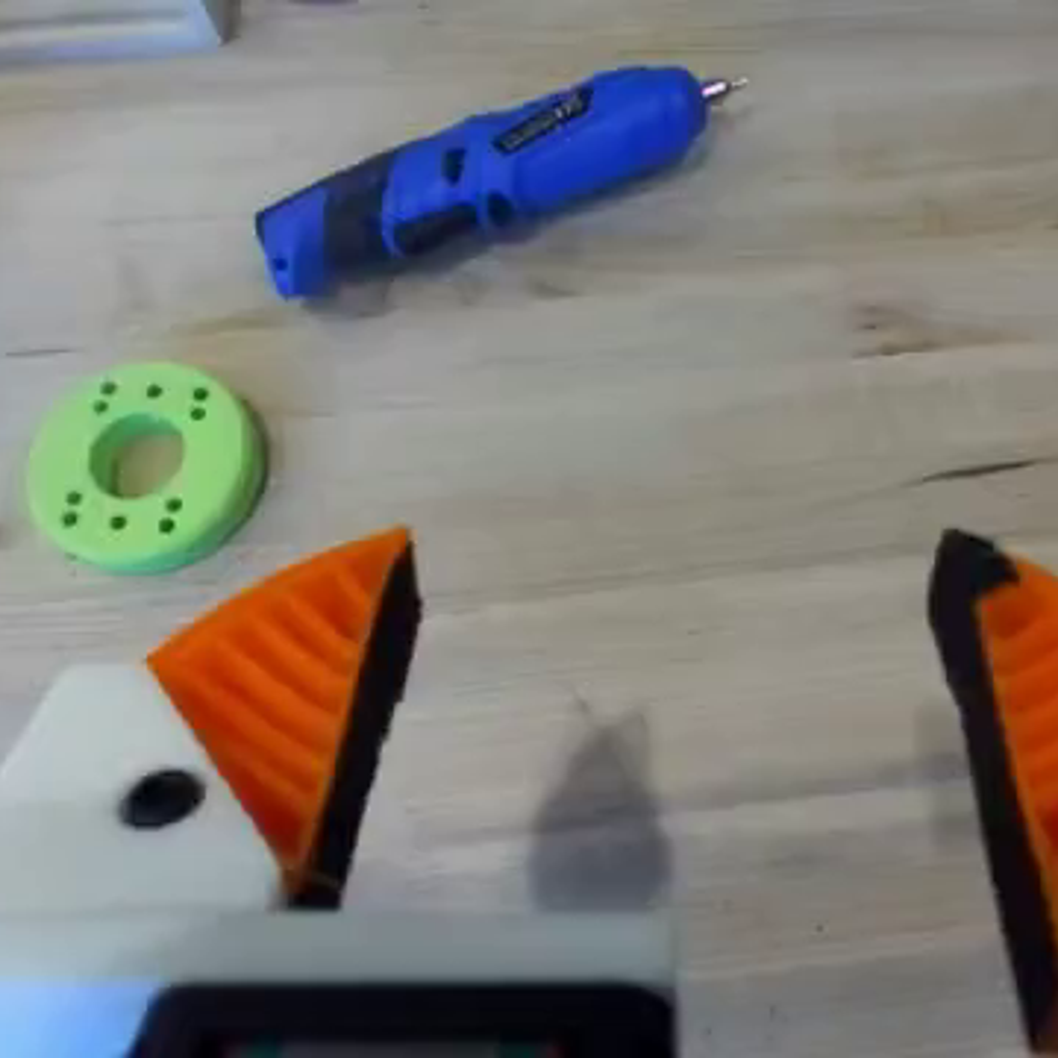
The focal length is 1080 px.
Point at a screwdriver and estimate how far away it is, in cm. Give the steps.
Pixel: (480, 180)
Edges: (265, 255), (731, 92)
Apparent size = √((731 − 265)² + (255 − 92)²) = 494 px
Real size ≈ 22.6 cm
Depth = focal length × real size ÷ apparent size = 1080 × 22.6 ÷ 494 = 49.4 cm
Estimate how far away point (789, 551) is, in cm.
43.4
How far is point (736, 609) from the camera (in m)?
0.425
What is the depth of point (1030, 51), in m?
0.528
